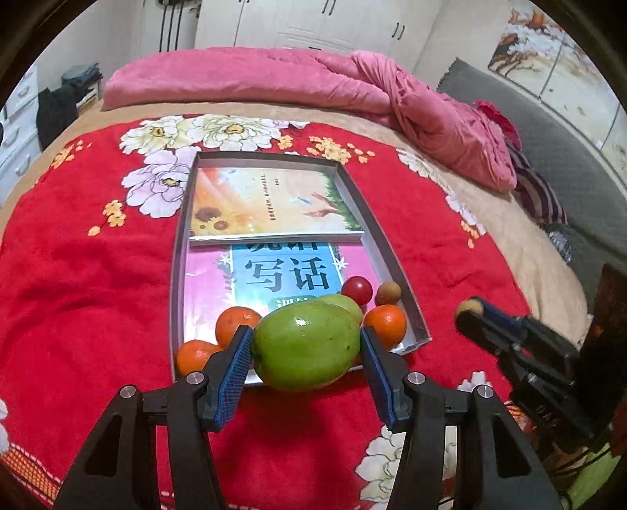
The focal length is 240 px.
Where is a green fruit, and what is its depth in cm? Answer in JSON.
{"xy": [305, 344], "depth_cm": 9.5}
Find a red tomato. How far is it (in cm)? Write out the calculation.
Location: (356, 287)
Edge pixels: (346, 281), (371, 298)
Apparent size = sqrt((371 - 346)^2 + (298 - 281)^2) = 30 px
Actual size ≈ 3.0 cm
Depth = focal length * actual size / apparent size = 240 * 3.0 / 30 = 24.0 cm
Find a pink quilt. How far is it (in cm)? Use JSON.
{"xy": [366, 84], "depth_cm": 61.5}
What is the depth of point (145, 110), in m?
0.41
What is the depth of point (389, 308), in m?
0.21
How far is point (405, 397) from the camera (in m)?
0.07
